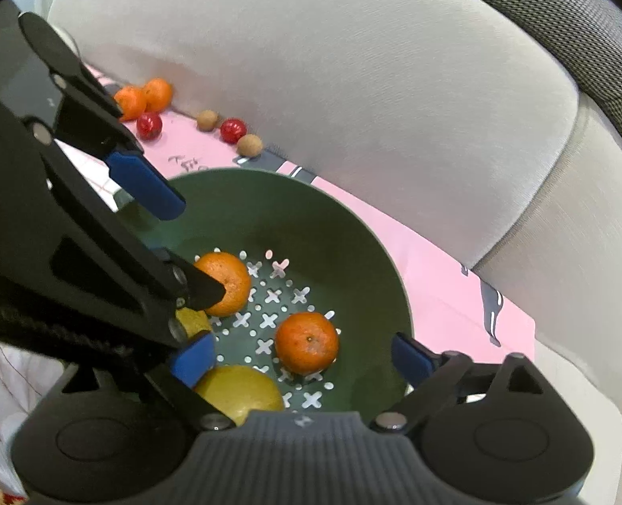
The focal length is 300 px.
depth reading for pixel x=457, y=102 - 24.6 cm
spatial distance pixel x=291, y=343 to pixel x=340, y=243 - 7.2 cm
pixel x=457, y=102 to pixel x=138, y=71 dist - 42.0 cm
